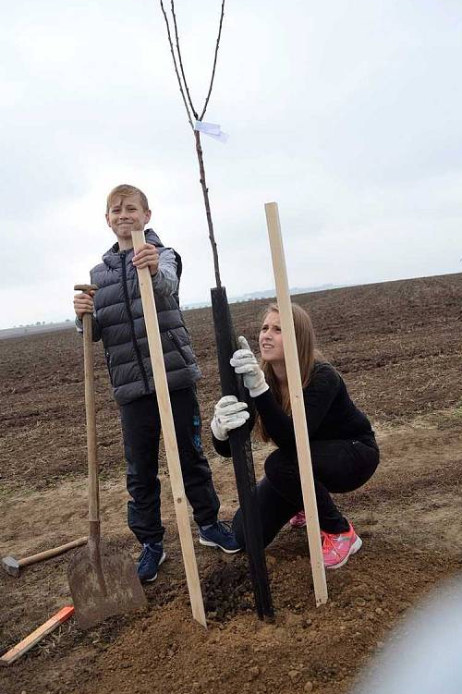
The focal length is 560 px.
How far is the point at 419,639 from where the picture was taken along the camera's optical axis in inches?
86.4

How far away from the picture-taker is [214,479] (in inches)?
191

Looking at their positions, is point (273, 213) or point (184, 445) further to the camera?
point (184, 445)

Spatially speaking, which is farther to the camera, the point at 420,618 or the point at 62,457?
the point at 62,457

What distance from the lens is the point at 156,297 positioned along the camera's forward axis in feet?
9.96

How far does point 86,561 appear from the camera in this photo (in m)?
2.92

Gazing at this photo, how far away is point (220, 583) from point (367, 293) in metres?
25.7

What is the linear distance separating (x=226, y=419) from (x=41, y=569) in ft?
6.51

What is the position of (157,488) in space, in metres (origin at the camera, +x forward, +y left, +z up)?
(3.35, 0.44, -0.84)

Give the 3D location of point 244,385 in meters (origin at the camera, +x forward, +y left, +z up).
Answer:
(2.62, -0.06, -0.18)

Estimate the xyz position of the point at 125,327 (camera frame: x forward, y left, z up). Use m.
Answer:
(3.13, 0.59, 0.11)

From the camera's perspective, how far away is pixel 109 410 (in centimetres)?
805

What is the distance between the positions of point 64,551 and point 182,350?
5.66 ft

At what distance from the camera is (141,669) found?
248cm

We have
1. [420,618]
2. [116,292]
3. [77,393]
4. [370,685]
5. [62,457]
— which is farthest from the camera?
[77,393]

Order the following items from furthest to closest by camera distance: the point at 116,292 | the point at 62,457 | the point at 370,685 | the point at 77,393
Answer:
the point at 77,393
the point at 62,457
the point at 116,292
the point at 370,685

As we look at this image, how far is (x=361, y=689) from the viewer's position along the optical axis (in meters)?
2.16

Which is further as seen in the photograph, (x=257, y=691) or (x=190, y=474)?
(x=190, y=474)

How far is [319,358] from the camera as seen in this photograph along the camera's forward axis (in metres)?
3.07

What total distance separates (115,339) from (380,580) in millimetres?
1890

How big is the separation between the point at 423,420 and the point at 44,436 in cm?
463

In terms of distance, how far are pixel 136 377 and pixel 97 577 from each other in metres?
1.06

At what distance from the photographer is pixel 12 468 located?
6.01 meters
